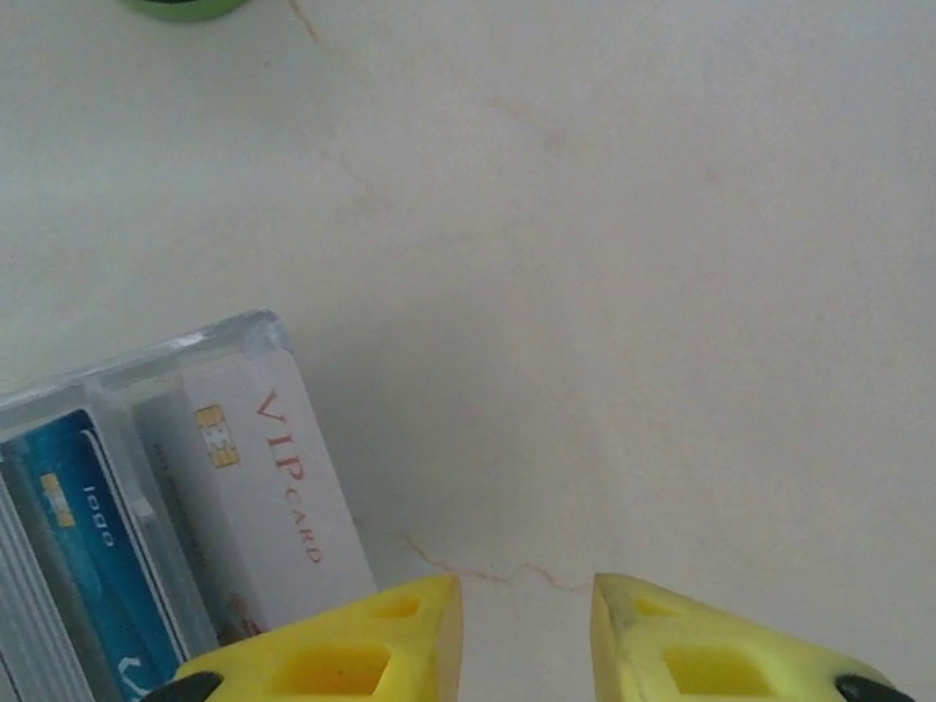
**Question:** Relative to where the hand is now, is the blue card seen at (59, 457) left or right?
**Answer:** Left

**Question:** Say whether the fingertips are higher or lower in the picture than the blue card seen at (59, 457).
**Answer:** Lower

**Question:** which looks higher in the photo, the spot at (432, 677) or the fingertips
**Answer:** The fingertips

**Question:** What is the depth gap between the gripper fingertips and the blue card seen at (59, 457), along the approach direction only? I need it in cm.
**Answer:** 2.6 cm

